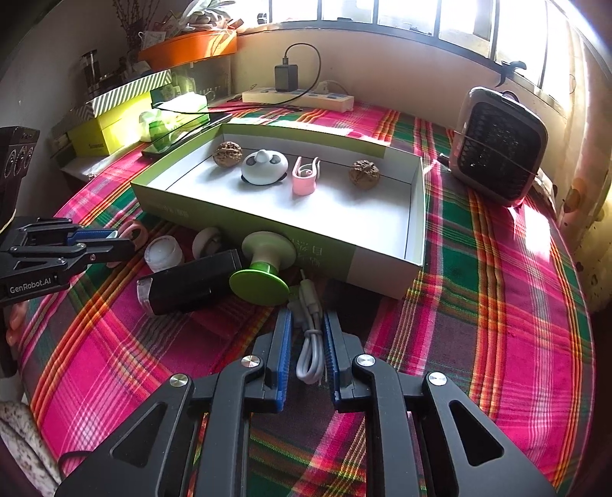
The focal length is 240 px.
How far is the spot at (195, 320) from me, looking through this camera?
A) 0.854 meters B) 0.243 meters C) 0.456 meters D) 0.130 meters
D) 0.130 meters
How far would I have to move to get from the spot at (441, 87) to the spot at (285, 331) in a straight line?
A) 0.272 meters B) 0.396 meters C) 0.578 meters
C) 0.578 meters
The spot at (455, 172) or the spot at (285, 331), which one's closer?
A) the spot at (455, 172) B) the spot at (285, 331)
B) the spot at (285, 331)
